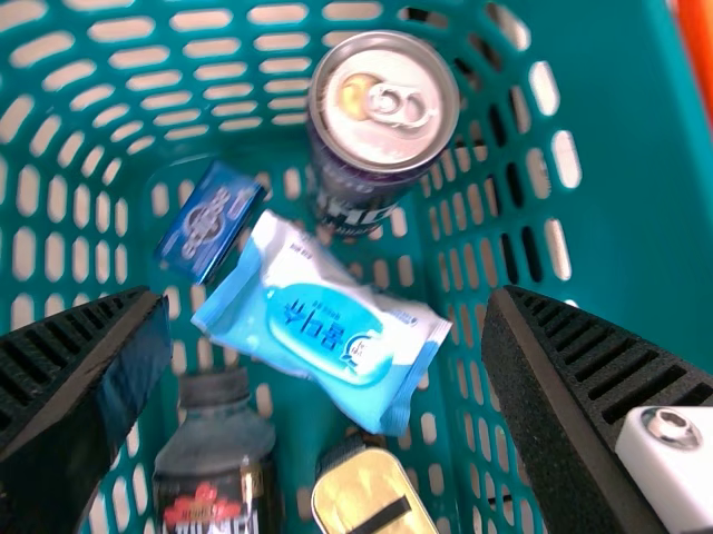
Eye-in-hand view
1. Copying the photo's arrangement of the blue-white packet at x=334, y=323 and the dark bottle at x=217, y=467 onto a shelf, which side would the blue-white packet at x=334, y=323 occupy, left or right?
right
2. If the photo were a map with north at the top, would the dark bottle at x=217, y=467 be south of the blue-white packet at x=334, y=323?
yes
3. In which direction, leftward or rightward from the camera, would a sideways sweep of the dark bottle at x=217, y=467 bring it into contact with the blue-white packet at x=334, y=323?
rightward
